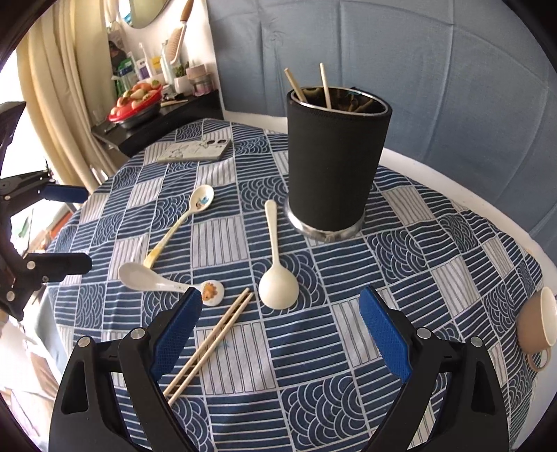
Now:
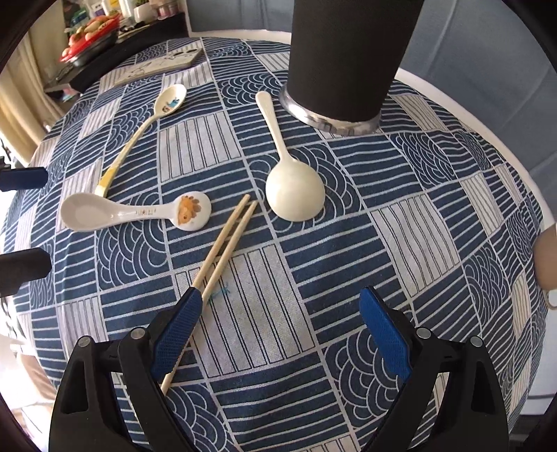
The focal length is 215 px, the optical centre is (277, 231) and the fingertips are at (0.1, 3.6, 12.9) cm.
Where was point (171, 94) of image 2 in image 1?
[202, 193]
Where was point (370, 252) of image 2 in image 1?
[325, 333]
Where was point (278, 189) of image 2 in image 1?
[267, 287]
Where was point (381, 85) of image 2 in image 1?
[358, 198]
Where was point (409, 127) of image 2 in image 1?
[390, 225]
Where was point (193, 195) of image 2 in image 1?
[213, 283]
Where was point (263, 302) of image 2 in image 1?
[248, 356]
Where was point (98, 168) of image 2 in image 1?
[145, 241]
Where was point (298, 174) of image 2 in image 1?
[282, 277]
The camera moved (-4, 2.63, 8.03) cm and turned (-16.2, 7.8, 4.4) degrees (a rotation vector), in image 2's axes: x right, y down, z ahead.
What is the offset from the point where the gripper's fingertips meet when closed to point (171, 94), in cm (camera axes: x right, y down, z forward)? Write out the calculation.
Same point in image 1: (202, 193)
Lens distortion: too large to triangulate
Depth by eye ≈ 19.0 cm
Right of the camera ≈ -12.4 cm
Down from the camera ≈ -16.0 cm
From the fingertips = (right, down, depth) - fingertips = (-12.4, -16.0, 19.0) - (0.1, 3.6, 12.9) = (-12.5, -19.6, 6.1) cm
Is that point where the fingertips would close? no
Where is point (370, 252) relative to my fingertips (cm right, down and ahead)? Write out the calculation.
Same point in image 1: (325, 333)
Lens distortion: large, but it mostly cancels out here
With the camera's turn undone = (325, 333) rotated by (16.2, -7.8, -4.4) degrees = (297, 262)
Shift in x = 297 - 370 = -73 px
Pixels from centre = 297 - 277 = 20 px
Depth = (focal length · move right - pixels from centre · move ahead) / shift = (215 · (-4) - 20 · 8.03) / (-73) = (-860 - 160.6) / (-73) = -1020.6 / (-73) = 14.0 cm
Right of the camera ≈ 6.5 cm
Down from the camera ≈ 1.5 cm
From the fingertips = (right, down, depth) - fingertips = (6.5, 1.5, 14.0) - (0.1, 3.6, 12.9) = (6.4, -2.1, 1.1) cm
Is that point where the fingertips would close? no
